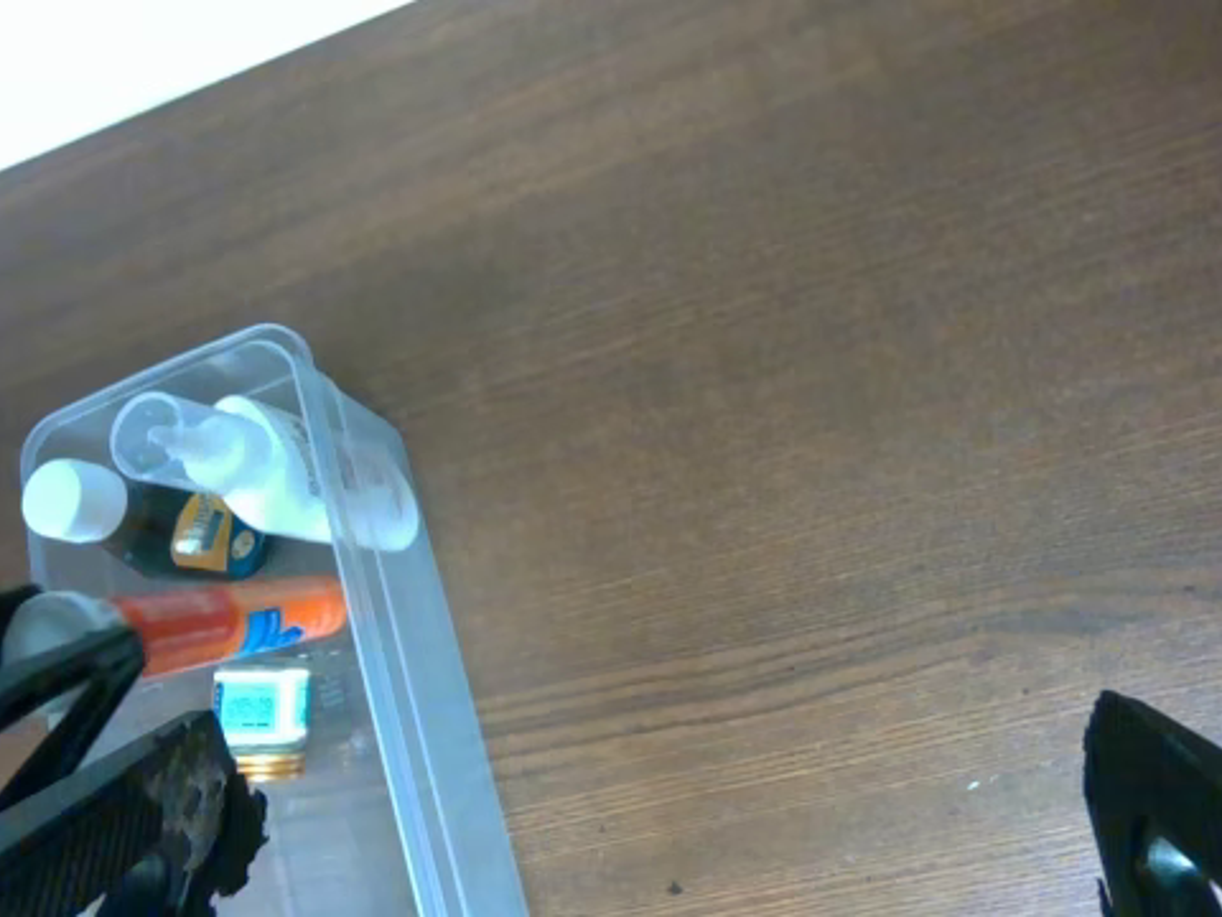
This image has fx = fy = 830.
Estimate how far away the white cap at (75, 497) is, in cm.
31.4
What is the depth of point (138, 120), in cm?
49.9
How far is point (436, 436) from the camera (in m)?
0.408
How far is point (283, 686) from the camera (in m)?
0.360
